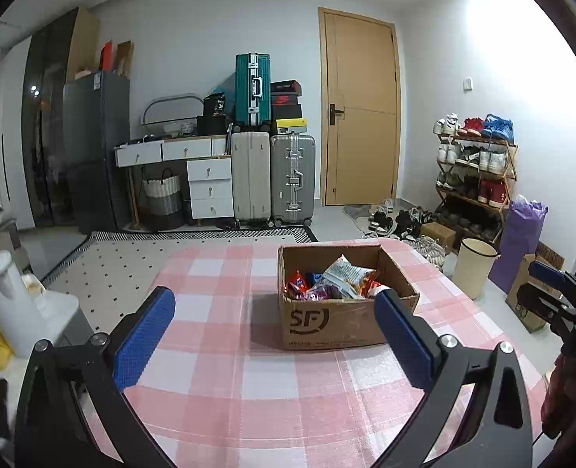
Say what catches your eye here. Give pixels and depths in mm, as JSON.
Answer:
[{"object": "brown cardboard box", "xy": [335, 326], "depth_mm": 381}, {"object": "pink-and-white checked tablecloth", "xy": [241, 404], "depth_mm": 284}, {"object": "wooden door", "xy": [360, 108], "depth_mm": 2724}]

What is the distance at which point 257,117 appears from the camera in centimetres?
212.0

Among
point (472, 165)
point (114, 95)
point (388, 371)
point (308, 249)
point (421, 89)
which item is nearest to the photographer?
point (388, 371)

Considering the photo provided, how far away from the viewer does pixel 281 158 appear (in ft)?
7.186

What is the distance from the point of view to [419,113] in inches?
98.28

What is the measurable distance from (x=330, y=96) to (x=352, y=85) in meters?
0.363

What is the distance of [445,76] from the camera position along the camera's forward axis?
1.811 metres

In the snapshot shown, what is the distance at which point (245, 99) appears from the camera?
79.89 inches

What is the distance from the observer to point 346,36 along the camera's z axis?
2.316 m

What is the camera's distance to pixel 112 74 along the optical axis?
1705 millimetres

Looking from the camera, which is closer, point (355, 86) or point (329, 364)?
point (329, 364)

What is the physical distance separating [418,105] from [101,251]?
405.7cm

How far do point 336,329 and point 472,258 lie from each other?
4.142 ft

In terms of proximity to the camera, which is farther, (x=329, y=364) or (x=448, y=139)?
(x=448, y=139)

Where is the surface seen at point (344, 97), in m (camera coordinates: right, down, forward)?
(0.748, -1.731, 2.645)

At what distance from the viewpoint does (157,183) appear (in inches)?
83.93

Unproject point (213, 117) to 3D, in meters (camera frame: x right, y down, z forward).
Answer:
(-0.742, -1.172, 2.121)

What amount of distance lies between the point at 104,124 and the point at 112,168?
52.5 centimetres
